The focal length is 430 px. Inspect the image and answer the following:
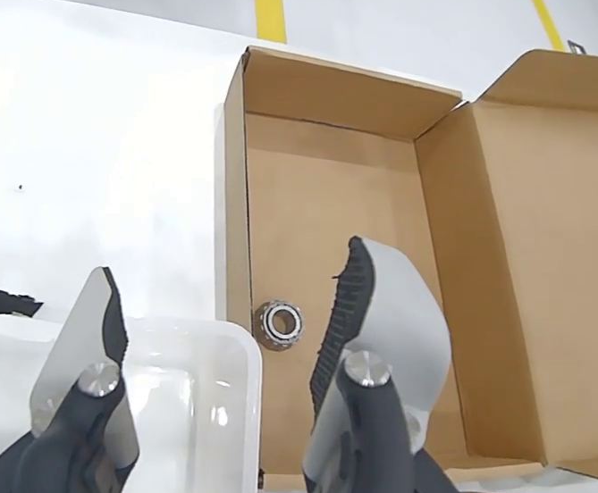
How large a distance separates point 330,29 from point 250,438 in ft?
5.009

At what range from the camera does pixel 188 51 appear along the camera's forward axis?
15.99 inches

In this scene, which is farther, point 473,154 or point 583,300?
point 473,154

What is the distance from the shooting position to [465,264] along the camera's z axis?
0.393m

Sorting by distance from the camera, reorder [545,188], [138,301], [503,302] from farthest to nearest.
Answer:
[545,188]
[503,302]
[138,301]

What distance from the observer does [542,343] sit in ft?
1.116

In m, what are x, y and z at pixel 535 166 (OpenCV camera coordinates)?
(0.199, -0.068, 0.401)

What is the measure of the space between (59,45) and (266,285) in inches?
11.10

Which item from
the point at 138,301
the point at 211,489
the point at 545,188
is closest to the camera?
the point at 211,489

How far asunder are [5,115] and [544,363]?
45.7 centimetres

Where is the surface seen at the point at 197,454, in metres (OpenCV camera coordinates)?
(-0.070, 0.142, 0.276)

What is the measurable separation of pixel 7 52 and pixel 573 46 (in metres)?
2.452

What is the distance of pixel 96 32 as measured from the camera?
14.73 inches

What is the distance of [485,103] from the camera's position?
0.416 metres

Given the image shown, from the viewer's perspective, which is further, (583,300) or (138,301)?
(583,300)

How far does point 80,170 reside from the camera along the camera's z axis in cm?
32.0

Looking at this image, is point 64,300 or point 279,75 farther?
point 279,75

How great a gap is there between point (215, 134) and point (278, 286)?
14.9 cm

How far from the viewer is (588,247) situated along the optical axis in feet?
1.252

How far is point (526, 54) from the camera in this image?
1.270ft

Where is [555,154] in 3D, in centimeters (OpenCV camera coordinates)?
(22.0, -7.9, 41.1)

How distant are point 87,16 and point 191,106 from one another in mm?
133

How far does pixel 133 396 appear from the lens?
0.897ft
